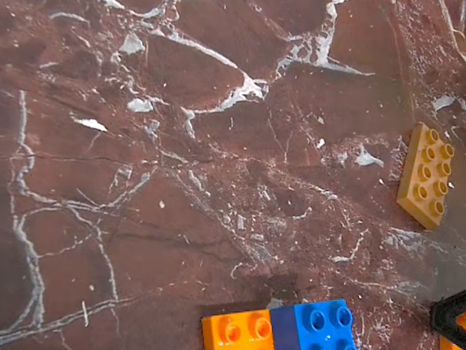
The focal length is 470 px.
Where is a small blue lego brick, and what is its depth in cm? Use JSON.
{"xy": [314, 329], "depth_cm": 20.5}
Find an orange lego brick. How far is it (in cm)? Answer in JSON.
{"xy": [239, 335], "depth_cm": 20.8}
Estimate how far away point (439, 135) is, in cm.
33.0
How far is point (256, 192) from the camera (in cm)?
25.3
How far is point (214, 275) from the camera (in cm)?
22.6
